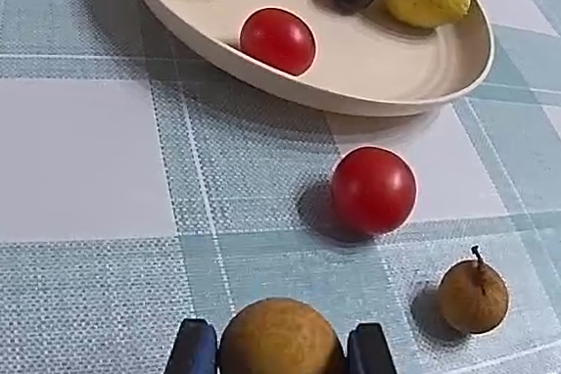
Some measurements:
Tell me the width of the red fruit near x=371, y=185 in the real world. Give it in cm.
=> About 4 centimeters
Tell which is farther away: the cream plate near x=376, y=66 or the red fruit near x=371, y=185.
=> The cream plate
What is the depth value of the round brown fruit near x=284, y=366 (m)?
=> About 0.11 meters
